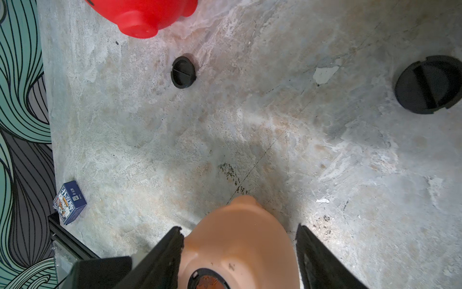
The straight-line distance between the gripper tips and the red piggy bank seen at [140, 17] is 7.3 inches.
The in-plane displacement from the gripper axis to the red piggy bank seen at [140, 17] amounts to 3.4 inches left and 4.6 inches up.
